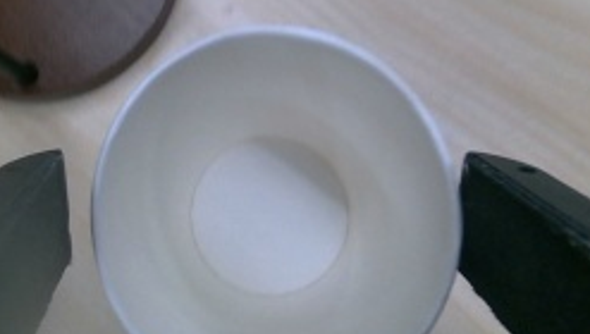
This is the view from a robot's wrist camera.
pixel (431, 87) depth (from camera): 188 millimetres.
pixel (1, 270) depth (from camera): 65 millimetres.
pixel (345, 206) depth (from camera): 173 millimetres.
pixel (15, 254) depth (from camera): 69 millimetres.
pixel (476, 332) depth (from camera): 181 millimetres.
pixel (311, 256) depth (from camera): 175 millimetres.
